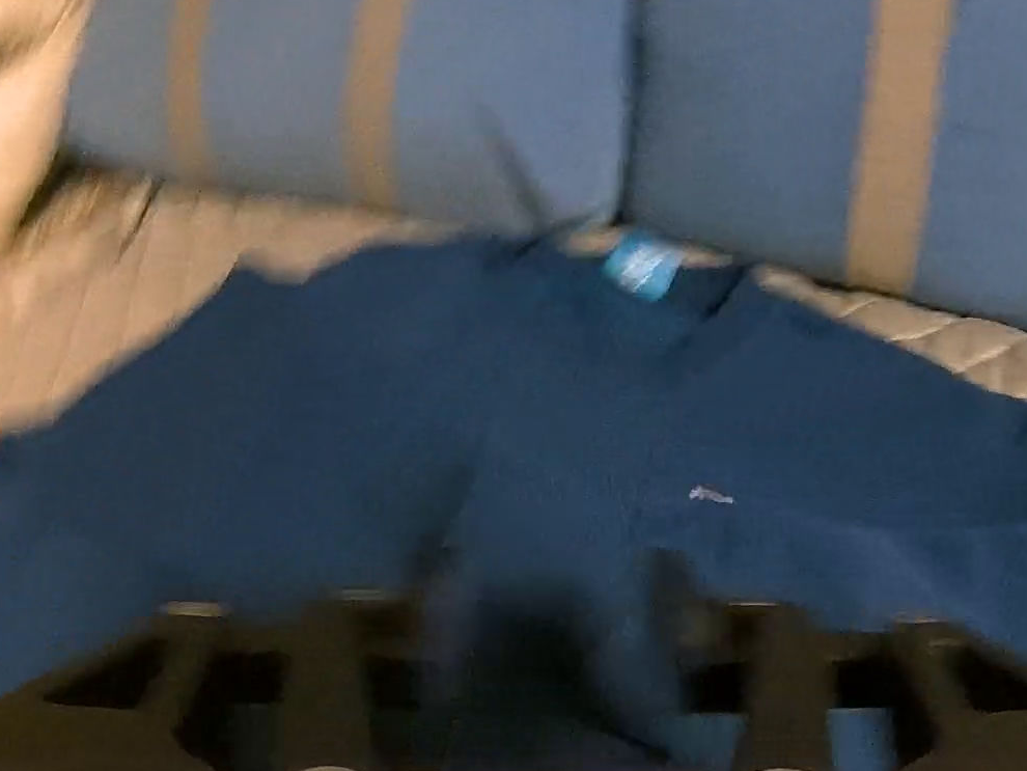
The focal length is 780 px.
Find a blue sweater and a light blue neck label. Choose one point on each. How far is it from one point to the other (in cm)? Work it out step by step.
Blue sweater: at (489, 400), depth ≈ 36.5 cm
Light blue neck label: at (644, 265), depth ≈ 45.0 cm
Gap in the image plane ≈ 11.2 cm
Depth gap = 45.0 - 36.5 = 8.5 cm
Total distance = sqrt(gap in the image plane^2 + depth gap^2) = sqrt(11.2^2 + 8.5^2) = 14.1 cm
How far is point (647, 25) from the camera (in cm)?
47.0
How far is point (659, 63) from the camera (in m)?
0.471
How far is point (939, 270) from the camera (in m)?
0.423
